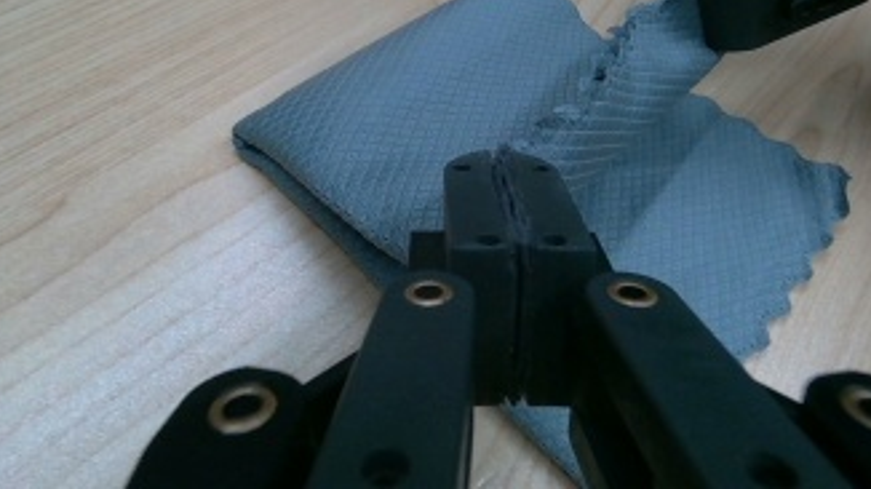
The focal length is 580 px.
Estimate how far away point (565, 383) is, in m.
0.079
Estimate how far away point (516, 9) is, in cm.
19.5
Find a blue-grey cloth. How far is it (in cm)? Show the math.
Pixel: (712, 209)
Edge pixels: (295, 88), (845, 199)
Apparent span = sqrt((845 - 295)^2 + (199 - 88)^2) = 561 px
Physical span ≈ 16.2 cm
Distance = focal length * physical span / apparent span = 580 * 16.2 / 561 = 16.7 cm
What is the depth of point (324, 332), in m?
0.131
